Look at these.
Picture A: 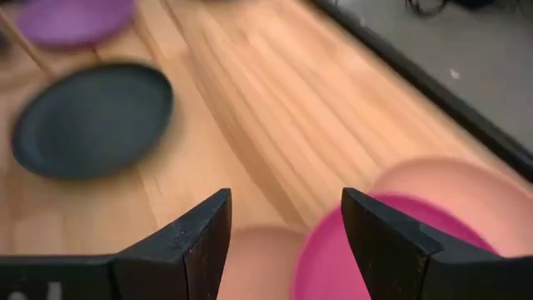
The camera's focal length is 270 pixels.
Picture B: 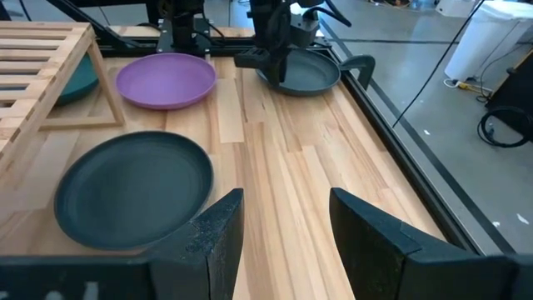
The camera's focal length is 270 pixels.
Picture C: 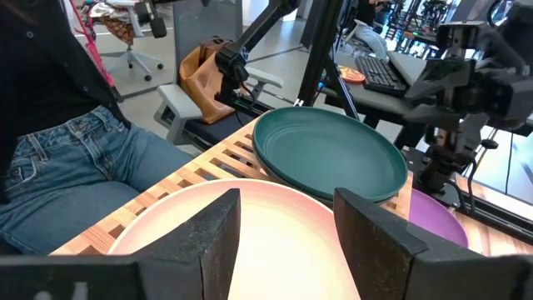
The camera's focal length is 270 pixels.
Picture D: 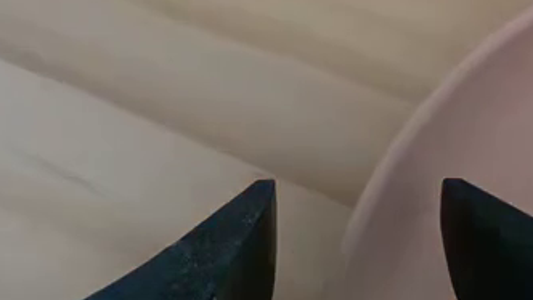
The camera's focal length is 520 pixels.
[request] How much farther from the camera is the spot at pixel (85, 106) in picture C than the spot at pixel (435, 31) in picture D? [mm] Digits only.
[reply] 438
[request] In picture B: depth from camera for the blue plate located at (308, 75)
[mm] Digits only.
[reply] 652
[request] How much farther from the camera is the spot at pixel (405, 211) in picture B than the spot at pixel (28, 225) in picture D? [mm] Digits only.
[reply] 265
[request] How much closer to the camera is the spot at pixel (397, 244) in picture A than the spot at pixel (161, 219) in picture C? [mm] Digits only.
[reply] 143
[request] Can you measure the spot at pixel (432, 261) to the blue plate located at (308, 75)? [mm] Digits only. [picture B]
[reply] 636
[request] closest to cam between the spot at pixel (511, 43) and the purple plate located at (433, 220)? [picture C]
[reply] spot at pixel (511, 43)
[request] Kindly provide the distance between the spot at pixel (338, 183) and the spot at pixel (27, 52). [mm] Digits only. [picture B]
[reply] 432
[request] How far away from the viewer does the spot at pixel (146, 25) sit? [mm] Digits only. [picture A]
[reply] 489
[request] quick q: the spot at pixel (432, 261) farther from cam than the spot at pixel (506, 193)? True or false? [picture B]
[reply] false
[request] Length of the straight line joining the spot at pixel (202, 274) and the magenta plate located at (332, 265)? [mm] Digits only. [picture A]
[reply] 186
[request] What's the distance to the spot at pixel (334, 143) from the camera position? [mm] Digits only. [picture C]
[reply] 371
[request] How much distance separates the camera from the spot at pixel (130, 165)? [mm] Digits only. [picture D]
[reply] 130
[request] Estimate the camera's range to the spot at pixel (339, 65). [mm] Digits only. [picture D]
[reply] 127
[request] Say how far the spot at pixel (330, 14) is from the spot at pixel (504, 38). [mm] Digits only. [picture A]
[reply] 2092
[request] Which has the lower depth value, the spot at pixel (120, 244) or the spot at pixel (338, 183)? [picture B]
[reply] spot at pixel (120, 244)
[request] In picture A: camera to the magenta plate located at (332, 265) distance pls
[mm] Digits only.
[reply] 229
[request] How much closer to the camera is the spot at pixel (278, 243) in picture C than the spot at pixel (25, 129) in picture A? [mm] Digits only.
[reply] 95
